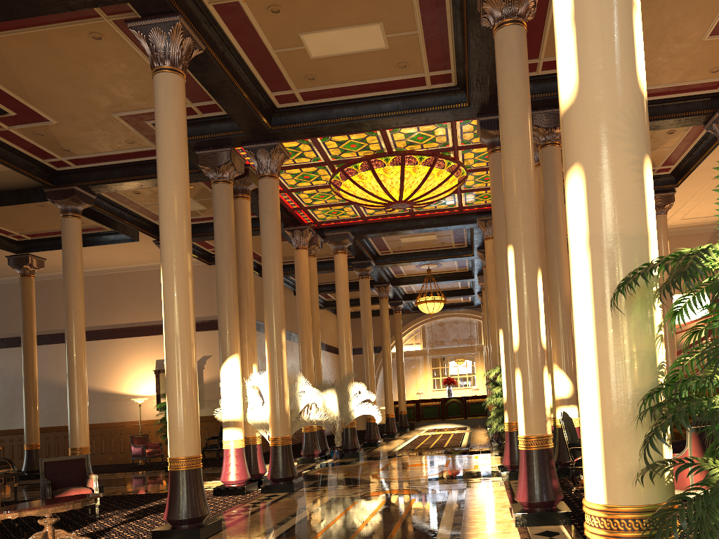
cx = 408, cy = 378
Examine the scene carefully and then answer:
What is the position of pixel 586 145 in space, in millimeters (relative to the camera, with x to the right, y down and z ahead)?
(700, -927, 2432)

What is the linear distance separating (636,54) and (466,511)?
5.71 meters

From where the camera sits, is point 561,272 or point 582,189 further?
point 561,272

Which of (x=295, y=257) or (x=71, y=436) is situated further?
(x=295, y=257)

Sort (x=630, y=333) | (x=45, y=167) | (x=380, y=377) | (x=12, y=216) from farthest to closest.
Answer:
(x=380, y=377)
(x=12, y=216)
(x=45, y=167)
(x=630, y=333)

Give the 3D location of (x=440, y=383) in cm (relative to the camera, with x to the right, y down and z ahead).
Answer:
(173, 28, 3186)

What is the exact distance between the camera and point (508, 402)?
983cm

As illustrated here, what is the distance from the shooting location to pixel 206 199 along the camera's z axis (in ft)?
44.9

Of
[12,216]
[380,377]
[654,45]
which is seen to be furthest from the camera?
[380,377]

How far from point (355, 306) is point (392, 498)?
20331 mm

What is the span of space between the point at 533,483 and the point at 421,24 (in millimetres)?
5962

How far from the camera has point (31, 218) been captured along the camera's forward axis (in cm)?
1417

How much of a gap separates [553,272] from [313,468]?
22.9 ft

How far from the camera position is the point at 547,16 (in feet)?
25.8

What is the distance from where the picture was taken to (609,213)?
2.39 metres

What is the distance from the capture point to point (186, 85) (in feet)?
29.2

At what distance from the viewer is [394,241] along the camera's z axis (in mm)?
18461

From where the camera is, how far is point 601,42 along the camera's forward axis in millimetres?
2408

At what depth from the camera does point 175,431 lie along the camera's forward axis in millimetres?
6838

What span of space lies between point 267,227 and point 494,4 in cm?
524

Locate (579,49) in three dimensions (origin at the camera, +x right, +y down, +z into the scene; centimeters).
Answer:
(67, -132, 245)

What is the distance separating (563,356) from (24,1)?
8.22 metres

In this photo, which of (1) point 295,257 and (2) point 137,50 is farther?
(1) point 295,257
